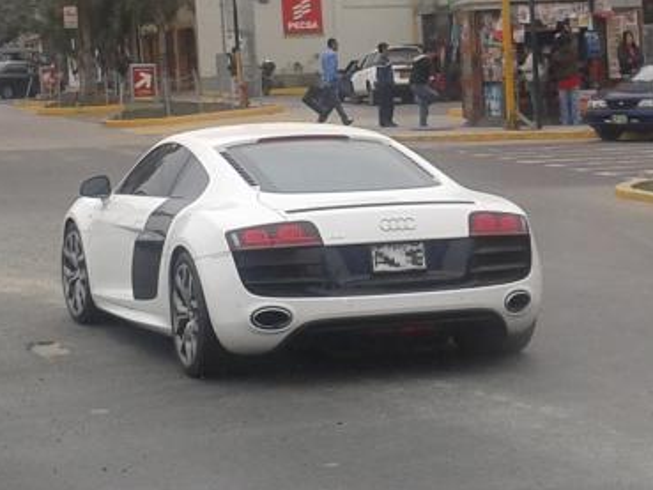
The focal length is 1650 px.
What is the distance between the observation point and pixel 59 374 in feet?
30.3

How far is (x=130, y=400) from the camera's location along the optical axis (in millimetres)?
8424

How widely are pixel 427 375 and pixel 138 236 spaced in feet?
6.68

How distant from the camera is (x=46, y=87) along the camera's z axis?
57.8 metres

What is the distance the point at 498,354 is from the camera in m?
9.38

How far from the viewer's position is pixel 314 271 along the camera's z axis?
27.6 feet

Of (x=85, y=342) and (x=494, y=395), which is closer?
(x=494, y=395)

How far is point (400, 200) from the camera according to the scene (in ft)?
28.7

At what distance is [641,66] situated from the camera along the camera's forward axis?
30773 millimetres

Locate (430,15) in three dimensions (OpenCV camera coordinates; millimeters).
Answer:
(3497, -7704, 55125)

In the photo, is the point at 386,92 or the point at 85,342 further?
the point at 386,92

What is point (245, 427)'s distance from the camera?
7.74 meters

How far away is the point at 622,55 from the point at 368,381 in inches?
970

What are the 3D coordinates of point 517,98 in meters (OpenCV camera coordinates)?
(3.60, -2.77, 31.10)

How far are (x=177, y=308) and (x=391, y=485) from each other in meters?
2.67

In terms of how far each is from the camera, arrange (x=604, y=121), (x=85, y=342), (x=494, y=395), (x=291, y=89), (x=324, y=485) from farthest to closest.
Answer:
(x=291, y=89)
(x=604, y=121)
(x=85, y=342)
(x=494, y=395)
(x=324, y=485)

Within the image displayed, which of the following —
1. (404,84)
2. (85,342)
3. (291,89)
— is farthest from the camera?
(291,89)

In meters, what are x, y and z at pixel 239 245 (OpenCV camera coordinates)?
(-0.44, 0.00, 8.42)

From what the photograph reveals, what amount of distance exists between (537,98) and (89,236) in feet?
64.6

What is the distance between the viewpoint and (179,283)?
8951mm

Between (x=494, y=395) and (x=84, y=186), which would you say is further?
(x=84, y=186)

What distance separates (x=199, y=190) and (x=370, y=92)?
123 feet

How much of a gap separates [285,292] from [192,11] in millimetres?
58403
